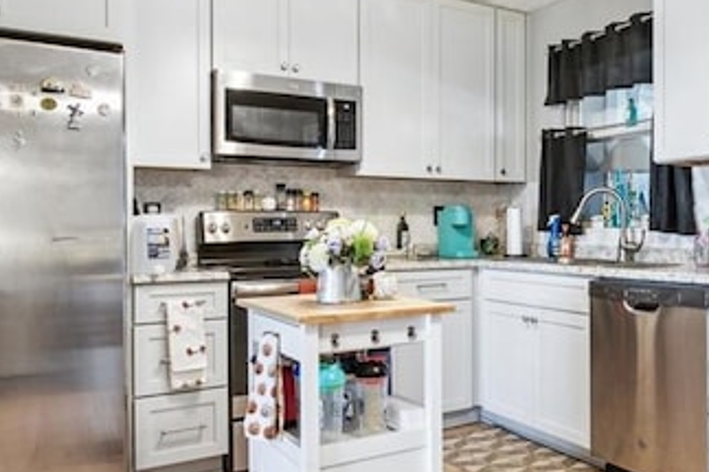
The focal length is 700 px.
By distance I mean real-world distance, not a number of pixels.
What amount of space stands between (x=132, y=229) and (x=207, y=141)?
0.65m

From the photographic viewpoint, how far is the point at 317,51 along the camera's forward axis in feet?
13.1

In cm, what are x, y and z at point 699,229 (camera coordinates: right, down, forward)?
(176, -3, 335)

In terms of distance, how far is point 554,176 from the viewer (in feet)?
14.1

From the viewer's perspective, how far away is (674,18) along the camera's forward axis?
309cm

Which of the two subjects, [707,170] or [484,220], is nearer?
[707,170]

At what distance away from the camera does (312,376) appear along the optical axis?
6.21 feet

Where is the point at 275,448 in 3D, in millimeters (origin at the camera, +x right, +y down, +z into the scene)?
(-222, 629, 2124)

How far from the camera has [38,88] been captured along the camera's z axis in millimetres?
2904

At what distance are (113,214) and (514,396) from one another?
88.2 inches

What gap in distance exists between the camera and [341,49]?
4073 millimetres

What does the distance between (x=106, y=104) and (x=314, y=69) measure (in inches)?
52.1

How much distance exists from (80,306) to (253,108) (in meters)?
1.38

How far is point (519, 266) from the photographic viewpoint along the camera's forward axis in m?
3.69

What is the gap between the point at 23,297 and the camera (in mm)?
2877

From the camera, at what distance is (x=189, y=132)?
3.73 meters

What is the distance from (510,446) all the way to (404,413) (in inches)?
70.0

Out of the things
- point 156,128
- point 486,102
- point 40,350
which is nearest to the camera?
point 40,350

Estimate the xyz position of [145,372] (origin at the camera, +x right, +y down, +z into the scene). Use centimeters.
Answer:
(-92, 61, 333)

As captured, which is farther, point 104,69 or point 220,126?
point 220,126

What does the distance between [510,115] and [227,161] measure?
6.26 feet

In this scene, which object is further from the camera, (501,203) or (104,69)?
(501,203)

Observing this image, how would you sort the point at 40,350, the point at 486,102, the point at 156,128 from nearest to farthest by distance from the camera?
the point at 40,350, the point at 156,128, the point at 486,102
